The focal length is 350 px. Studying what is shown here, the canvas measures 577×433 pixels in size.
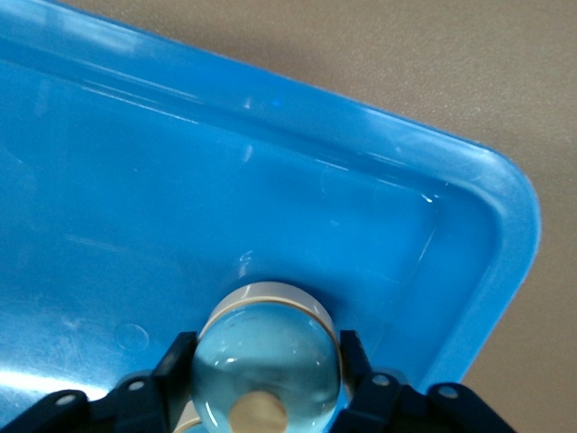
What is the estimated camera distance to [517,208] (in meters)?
0.113

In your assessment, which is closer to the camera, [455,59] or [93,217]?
[455,59]

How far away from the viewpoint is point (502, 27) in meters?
0.123

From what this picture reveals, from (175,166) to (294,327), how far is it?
7.8cm

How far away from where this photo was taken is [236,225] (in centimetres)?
14.7

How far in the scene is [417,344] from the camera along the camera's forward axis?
0.483ft

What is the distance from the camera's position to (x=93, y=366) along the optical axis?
174 millimetres

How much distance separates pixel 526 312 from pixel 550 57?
0.365 feet

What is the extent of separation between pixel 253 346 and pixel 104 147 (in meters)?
0.096

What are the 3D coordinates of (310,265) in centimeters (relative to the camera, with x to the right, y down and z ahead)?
(0.9, 2.1, 15.3)

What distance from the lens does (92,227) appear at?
14.8 cm

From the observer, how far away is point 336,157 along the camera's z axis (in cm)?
13.5

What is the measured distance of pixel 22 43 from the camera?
9.9 cm

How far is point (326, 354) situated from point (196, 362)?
49 mm

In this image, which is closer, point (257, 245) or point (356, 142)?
point (356, 142)

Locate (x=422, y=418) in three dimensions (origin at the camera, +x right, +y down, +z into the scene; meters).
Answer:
(0.038, 0.058, 0.101)

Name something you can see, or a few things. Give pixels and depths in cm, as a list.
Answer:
- blue bell [268,362]: 12.0 cm
